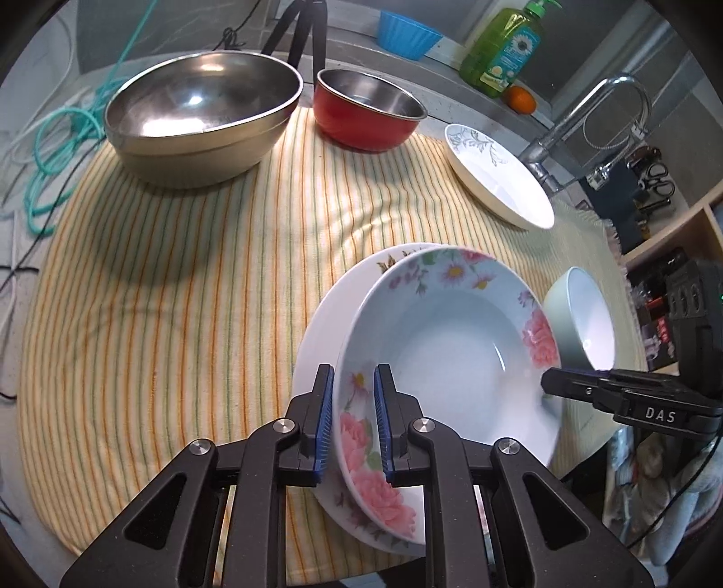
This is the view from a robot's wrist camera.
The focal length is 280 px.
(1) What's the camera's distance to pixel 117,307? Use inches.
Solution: around 4.9 inches
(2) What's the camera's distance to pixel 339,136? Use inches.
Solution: around 8.6 inches
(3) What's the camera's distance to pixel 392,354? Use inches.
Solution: around 5.8 inches
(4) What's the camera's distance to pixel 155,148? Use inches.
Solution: around 3.9 inches
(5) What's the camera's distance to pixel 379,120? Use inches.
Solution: around 7.5 inches
